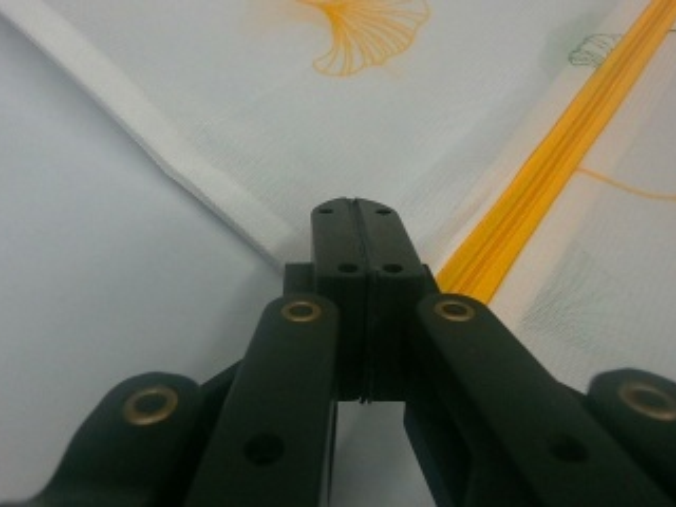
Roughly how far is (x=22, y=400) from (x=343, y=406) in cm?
6.5

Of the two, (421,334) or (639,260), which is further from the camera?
(639,260)

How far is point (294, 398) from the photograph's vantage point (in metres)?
0.056

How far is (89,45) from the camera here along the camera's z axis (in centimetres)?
13.2

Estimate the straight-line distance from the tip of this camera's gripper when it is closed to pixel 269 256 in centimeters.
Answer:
2.3

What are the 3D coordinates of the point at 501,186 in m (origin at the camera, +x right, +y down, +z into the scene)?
(0.046, -0.019, 0.130)

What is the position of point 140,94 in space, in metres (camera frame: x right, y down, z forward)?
(-0.056, -0.045, 0.127)

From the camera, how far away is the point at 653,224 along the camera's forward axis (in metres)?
0.133

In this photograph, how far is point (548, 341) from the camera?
11.3 cm

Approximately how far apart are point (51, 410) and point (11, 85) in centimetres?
9.4

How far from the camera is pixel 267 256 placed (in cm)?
11.2

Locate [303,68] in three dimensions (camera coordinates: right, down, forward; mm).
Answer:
(-11, -57, 141)

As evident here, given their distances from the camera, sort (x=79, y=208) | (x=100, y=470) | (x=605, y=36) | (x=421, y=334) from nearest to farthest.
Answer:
(x=100, y=470) < (x=421, y=334) < (x=79, y=208) < (x=605, y=36)

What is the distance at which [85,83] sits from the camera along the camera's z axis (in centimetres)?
12.5

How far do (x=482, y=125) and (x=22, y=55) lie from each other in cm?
13.9

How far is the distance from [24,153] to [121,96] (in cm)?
3.0

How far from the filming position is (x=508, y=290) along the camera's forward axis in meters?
0.116

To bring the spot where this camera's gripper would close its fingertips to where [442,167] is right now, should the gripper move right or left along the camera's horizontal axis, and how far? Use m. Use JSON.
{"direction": "right", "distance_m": 0.024}

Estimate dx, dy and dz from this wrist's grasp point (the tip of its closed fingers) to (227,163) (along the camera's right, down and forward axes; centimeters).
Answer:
(-3.6, -2.6, 1.0)

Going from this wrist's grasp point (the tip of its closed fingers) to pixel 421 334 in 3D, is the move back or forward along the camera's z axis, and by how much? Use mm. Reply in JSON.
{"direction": "back", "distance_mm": 42}

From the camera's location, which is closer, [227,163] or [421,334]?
[421,334]

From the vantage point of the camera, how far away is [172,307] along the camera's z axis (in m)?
0.104

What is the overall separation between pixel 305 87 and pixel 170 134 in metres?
0.042

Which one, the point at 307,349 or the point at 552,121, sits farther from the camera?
the point at 552,121

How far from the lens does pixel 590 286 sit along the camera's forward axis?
4.77 inches

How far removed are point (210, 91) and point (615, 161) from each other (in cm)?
12.4

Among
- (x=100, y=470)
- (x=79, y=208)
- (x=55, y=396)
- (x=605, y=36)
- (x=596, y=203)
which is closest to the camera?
(x=100, y=470)
